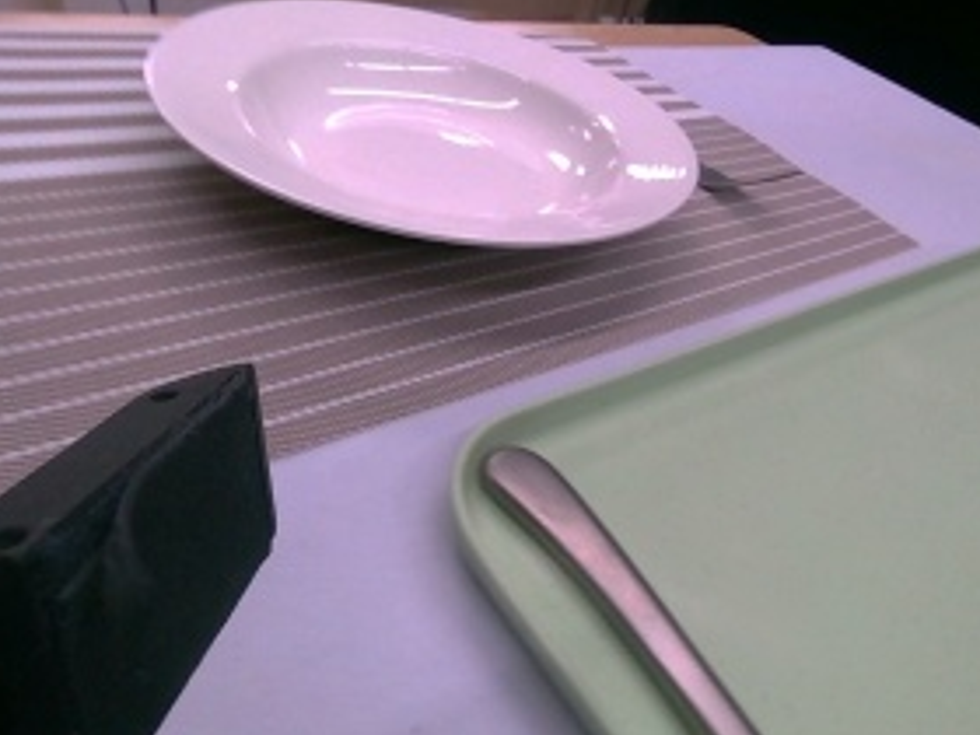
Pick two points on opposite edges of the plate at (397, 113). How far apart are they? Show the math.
True size ≈ 20.3 cm
Edge pixels: (149, 61), (691, 186)
Apparent size = √((691 − 149)² + (186 − 61)²) = 556 px
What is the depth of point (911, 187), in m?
0.468
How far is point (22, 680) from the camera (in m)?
0.056
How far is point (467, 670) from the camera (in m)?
0.165
